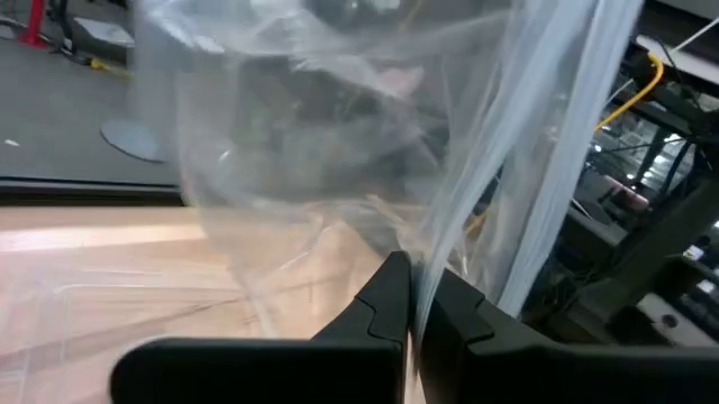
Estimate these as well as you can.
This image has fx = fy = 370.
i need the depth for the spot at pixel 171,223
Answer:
15.4 in.
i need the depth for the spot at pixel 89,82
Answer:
86.0 in.
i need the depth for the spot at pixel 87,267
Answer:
11.5 in.
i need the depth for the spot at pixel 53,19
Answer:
90.2 in.
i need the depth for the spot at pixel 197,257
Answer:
14.6 in.
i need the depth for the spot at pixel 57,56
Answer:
87.5 in.
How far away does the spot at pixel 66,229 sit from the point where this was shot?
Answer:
Its depth is about 12.3 in.
